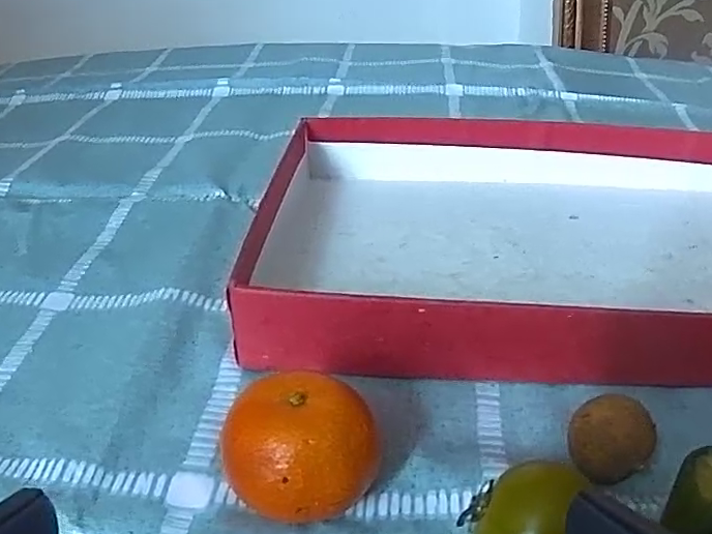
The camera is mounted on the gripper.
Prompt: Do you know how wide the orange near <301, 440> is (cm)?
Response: around 4.3 centimeters

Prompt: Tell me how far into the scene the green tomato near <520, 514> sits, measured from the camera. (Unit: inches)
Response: around 6.8 inches

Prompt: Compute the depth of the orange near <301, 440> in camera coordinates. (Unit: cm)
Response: around 19.8 centimeters

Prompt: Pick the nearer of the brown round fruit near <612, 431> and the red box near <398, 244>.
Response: the brown round fruit

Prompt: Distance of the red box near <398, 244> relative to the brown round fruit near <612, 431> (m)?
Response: around 0.159 meters

